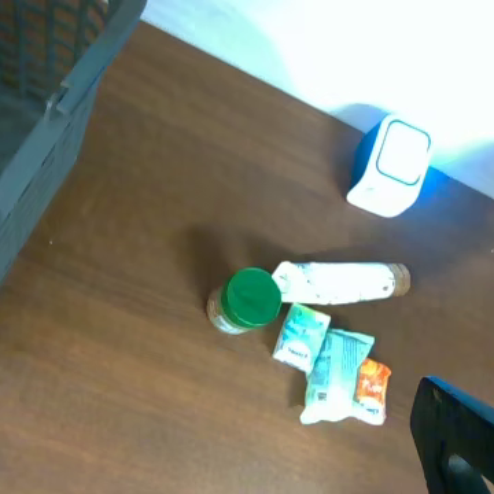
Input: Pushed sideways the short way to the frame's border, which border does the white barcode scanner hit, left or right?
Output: right
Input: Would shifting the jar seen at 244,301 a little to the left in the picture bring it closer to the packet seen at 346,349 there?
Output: no
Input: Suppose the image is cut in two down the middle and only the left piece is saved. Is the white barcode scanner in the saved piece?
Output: no
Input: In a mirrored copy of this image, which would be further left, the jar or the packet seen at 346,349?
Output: the packet
